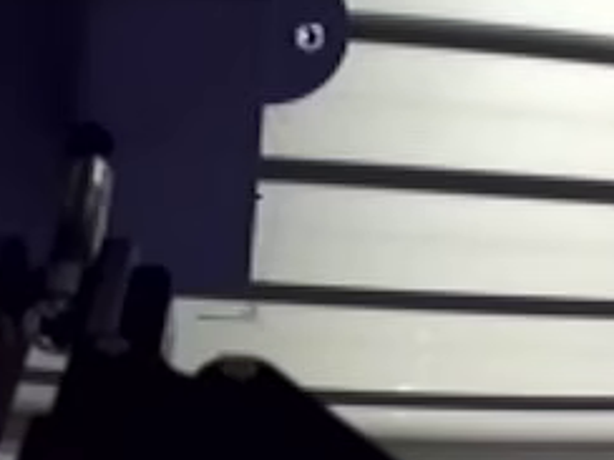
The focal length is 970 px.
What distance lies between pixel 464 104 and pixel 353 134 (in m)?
0.03

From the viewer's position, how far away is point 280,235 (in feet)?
1.02

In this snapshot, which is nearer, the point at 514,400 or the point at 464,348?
the point at 464,348

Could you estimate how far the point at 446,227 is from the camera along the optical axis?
1.022 feet

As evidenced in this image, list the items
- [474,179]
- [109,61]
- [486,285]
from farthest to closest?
[486,285]
[474,179]
[109,61]

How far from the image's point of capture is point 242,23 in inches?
7.50

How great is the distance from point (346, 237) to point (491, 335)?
7.0 cm

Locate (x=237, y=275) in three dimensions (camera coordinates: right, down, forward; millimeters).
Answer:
(-16, 11, 229)

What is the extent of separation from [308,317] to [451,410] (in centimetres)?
7.6

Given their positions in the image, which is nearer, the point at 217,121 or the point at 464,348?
the point at 217,121

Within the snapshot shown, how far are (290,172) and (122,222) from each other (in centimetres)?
9.2

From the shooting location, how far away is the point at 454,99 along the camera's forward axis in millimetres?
282

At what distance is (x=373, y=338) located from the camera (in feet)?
1.11

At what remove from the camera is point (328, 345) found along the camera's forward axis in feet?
1.12

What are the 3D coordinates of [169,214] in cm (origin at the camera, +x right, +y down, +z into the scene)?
(-3.1, -0.3, 21.9)

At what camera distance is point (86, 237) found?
0.18 metres

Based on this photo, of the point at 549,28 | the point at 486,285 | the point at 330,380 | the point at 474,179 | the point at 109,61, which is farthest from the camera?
the point at 330,380

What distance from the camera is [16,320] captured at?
15.7 cm

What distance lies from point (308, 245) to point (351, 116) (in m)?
0.05

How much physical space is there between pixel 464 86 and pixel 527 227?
0.192 feet

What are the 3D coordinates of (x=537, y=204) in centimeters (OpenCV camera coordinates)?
(7.5, -0.8, 30.7)

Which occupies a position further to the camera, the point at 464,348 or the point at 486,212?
the point at 464,348

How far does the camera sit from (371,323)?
1.100ft
